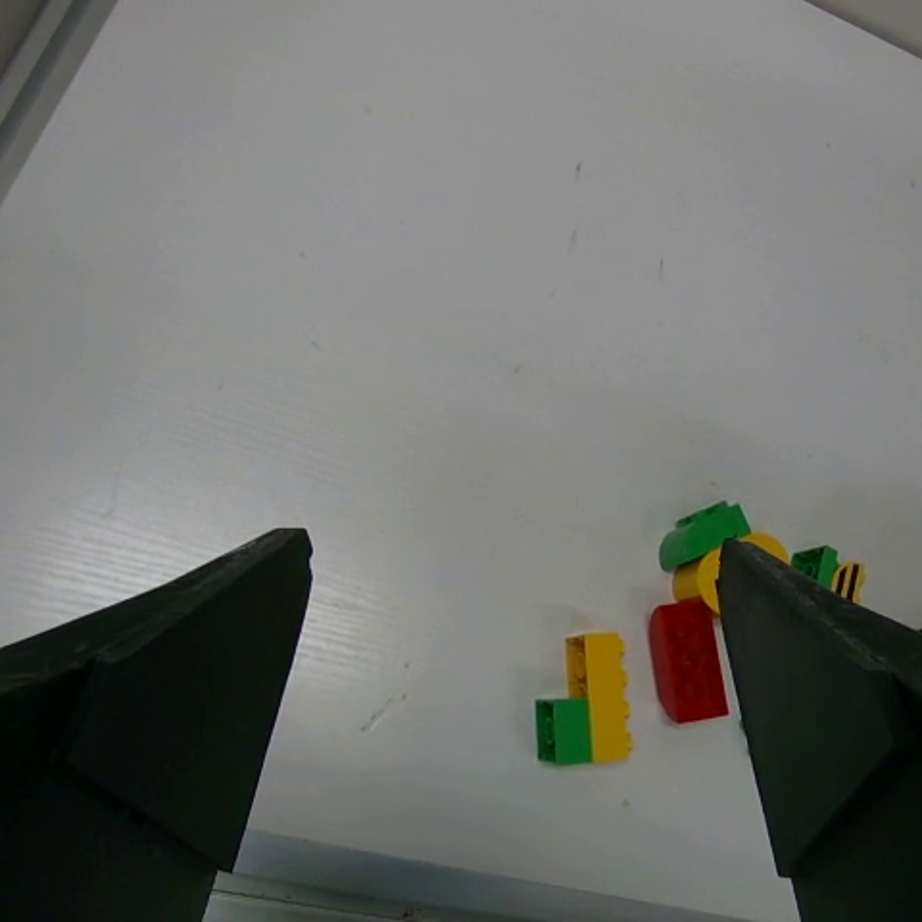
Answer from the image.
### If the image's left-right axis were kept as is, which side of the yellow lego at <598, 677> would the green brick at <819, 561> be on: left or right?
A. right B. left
A

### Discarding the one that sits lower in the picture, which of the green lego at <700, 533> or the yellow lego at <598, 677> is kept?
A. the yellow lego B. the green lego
B

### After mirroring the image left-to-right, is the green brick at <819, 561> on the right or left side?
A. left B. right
A

